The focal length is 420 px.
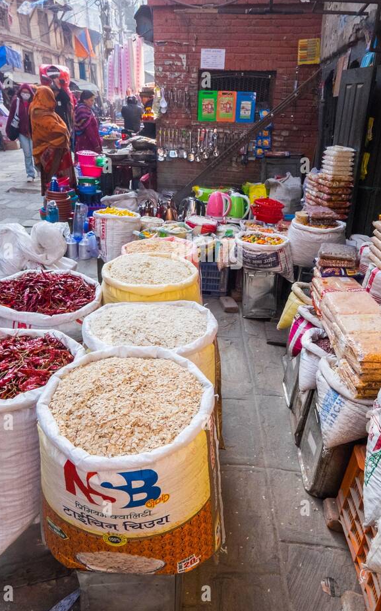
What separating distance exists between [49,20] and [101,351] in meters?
29.3

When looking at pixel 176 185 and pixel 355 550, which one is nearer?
pixel 355 550

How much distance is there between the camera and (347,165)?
16.0 ft

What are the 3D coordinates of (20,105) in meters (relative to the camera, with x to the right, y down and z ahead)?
(-3.52, -4.18, 8.62)

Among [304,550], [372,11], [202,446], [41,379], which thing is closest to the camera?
[202,446]

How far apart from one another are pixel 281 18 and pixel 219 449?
7.66 metres

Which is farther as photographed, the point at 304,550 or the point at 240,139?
the point at 240,139

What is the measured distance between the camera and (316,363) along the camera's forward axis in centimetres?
287

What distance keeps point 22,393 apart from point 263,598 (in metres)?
1.60

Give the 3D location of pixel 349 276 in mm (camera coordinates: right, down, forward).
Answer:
(1465, -277, 3774)

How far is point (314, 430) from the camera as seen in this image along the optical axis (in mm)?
2783

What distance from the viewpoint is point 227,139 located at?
8180 millimetres

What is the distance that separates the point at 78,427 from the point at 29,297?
1.45m

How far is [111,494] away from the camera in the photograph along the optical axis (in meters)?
1.54

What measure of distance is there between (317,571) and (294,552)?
143mm

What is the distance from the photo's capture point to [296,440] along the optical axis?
10.3 ft

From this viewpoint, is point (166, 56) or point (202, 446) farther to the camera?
point (166, 56)

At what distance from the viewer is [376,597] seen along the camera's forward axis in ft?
6.36

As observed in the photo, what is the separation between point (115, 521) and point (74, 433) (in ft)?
1.15

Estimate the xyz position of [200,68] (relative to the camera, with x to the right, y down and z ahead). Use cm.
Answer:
(20, -456, 777)

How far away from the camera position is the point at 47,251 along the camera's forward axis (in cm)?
367

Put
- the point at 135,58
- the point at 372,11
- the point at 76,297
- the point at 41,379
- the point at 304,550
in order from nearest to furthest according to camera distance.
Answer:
the point at 41,379 < the point at 304,550 < the point at 76,297 < the point at 372,11 < the point at 135,58

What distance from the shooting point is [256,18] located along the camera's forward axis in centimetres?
730
